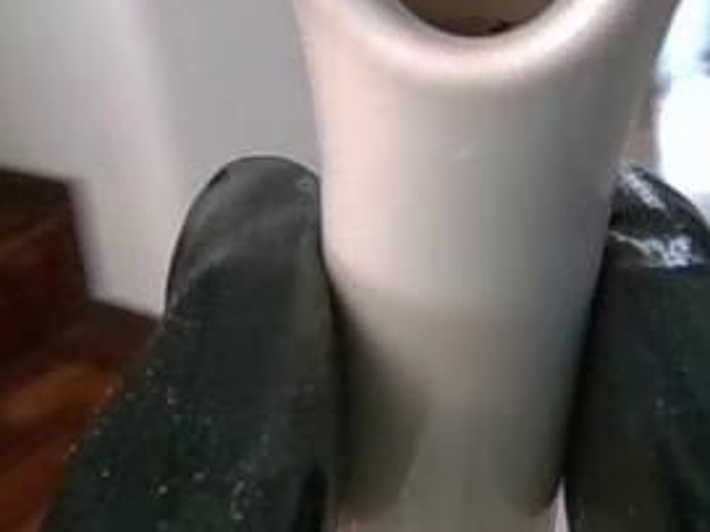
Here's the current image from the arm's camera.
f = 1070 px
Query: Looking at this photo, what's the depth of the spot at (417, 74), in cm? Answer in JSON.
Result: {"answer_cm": 6.3}
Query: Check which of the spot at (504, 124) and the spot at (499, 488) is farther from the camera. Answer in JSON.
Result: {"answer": "spot at (499, 488)"}
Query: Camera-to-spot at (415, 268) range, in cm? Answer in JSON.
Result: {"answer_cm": 7.1}
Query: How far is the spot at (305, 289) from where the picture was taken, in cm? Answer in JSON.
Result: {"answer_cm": 7.4}
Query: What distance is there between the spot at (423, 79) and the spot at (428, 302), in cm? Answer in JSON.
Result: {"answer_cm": 1.7}
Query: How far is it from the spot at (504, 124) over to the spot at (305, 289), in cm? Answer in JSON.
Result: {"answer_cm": 1.9}
